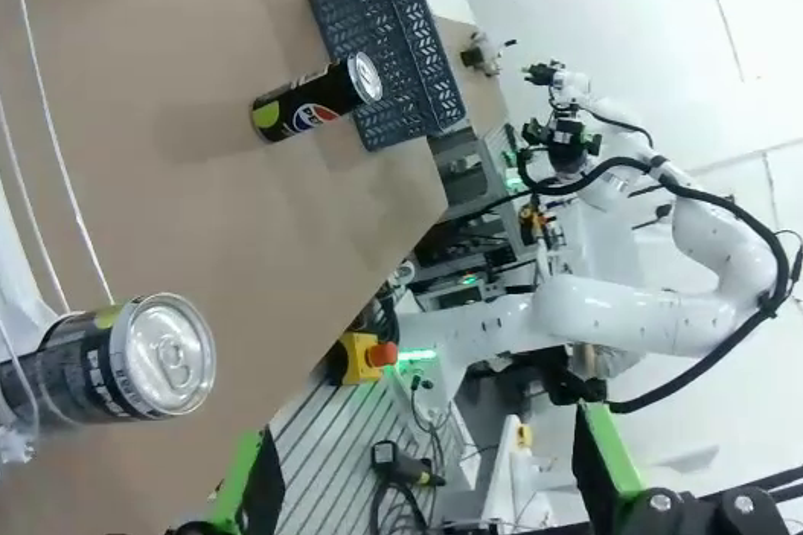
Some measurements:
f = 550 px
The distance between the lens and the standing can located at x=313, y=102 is 22.1 inches.
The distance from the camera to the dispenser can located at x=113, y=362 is 8.0 inches.
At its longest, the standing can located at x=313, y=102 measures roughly 5.9 inches.
